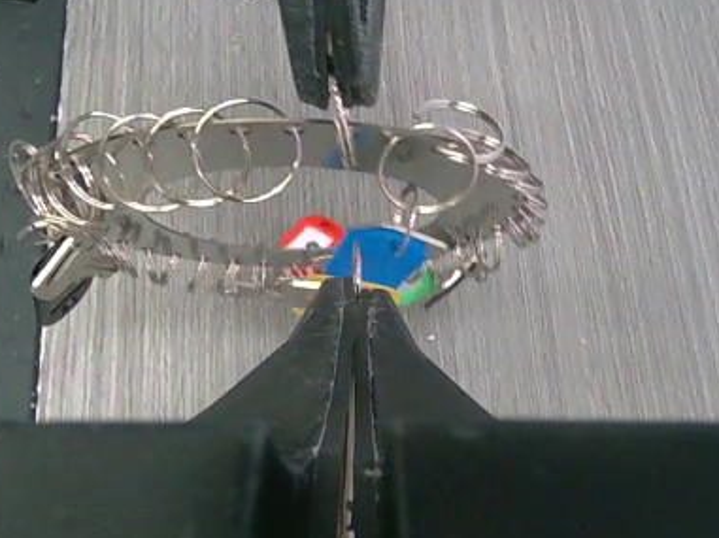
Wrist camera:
### Give the range difference of the spot at pixel [380, 106] relative to the spot at pixel [165, 352]. Use inches. A rough figure will do.
2

### Give the range difference of the spot at pixel [616, 59] relative to the spot at pixel [87, 238]. Use inches. A rough figure will do.
9

### Give the range difference of the spot at pixel [708, 280] relative to the spot at pixel [31, 461]. Use inches. A rough figure will do.
14

